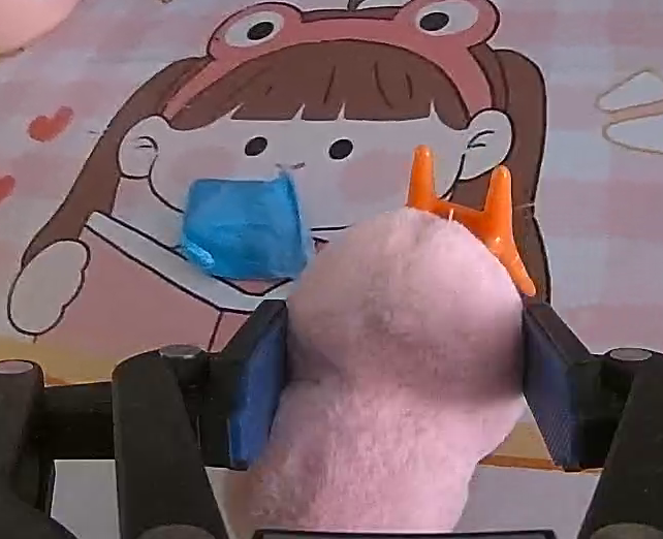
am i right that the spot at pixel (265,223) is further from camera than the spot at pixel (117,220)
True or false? false
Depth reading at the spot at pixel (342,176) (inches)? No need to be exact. I'd estimate 11in.
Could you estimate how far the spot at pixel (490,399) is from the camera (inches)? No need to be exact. Somewhere near 5in.
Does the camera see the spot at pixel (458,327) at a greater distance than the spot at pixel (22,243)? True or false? false
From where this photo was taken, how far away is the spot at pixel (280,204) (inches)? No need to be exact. Somewhere near 10in.
